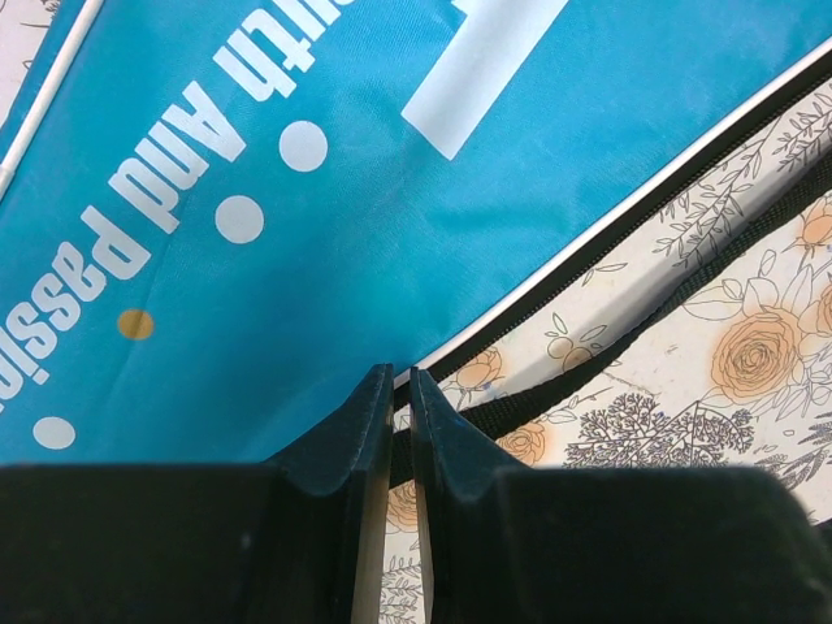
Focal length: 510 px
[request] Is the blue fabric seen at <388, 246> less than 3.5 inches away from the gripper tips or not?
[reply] yes
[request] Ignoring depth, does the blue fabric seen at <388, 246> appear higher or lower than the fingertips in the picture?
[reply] higher
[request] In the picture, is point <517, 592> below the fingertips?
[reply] yes
